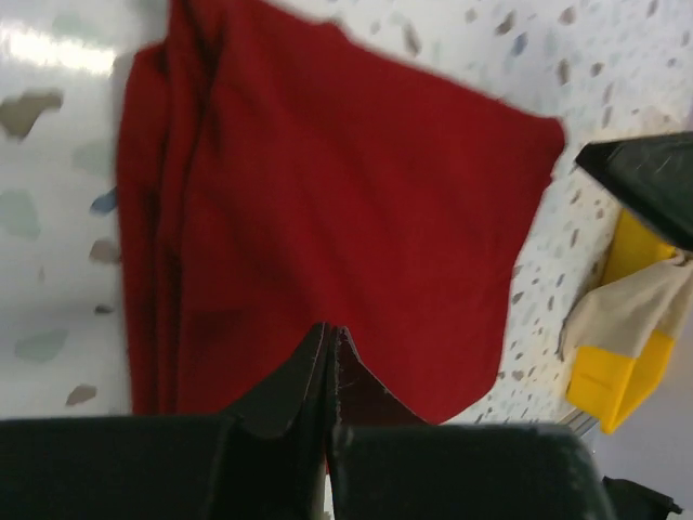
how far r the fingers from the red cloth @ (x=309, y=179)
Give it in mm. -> 69 mm
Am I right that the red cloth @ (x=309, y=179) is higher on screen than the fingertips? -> yes
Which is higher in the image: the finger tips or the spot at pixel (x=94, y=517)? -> the finger tips
